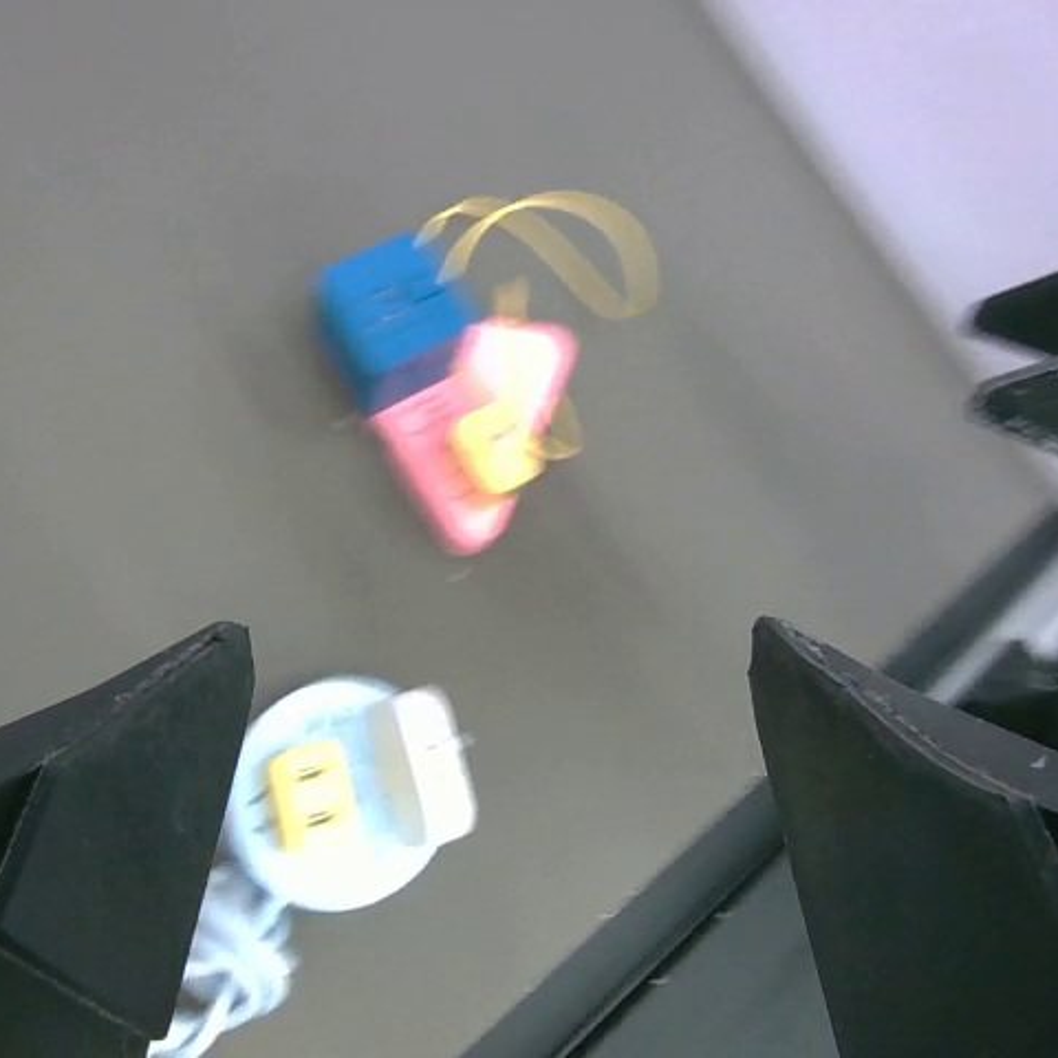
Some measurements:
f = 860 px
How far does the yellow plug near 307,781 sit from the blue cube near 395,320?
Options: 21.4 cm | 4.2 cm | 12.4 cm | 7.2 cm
21.4 cm
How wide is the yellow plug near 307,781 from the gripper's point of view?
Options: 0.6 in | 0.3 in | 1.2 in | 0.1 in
1.2 in
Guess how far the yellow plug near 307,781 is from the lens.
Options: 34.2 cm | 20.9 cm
34.2 cm
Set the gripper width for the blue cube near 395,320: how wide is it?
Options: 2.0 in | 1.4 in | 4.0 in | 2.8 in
2.8 in
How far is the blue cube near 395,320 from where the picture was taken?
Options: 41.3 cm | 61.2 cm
41.3 cm
